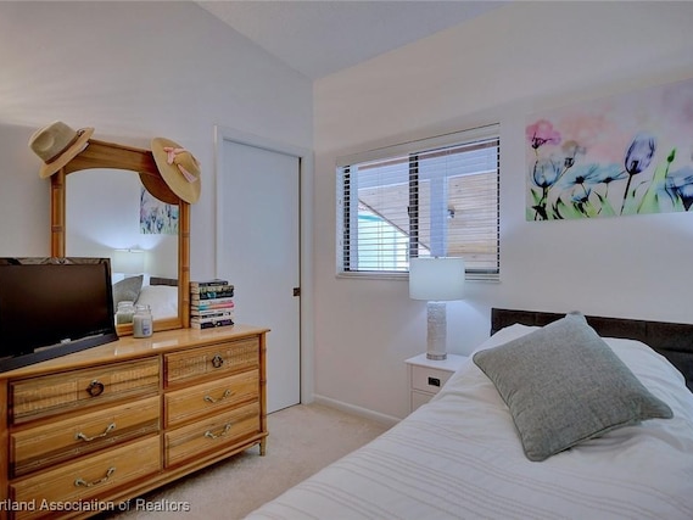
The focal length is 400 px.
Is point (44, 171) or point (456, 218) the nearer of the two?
point (44, 171)

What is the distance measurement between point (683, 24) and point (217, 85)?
269cm

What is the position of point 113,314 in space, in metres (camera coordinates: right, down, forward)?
(-1.24, 0.29, 2.15)

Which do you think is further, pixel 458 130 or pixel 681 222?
pixel 458 130

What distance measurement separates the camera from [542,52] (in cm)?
223

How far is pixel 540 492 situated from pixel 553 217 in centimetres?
160

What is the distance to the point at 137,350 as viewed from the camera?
75.3 inches

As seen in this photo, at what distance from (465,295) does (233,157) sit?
1935 millimetres

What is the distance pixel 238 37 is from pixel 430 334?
2.52 meters

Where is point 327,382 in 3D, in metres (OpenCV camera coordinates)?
(-0.16, 1.04, 3.36)

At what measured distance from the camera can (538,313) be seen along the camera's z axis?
7.16 ft

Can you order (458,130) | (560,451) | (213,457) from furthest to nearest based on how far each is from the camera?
(458,130) → (213,457) → (560,451)

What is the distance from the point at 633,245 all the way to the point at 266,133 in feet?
8.37

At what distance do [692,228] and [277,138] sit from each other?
270cm

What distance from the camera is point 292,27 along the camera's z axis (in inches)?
110

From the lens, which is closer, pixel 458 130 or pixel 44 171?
pixel 44 171

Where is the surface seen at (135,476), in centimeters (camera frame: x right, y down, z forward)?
(-98, 101, 188)

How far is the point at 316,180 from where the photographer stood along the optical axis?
3.44m

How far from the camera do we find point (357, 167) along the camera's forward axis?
3217mm

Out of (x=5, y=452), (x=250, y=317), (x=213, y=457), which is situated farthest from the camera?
(x=250, y=317)

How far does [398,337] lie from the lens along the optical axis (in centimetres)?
289

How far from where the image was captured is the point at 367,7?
8.28 ft

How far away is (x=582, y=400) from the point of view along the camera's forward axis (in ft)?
4.10
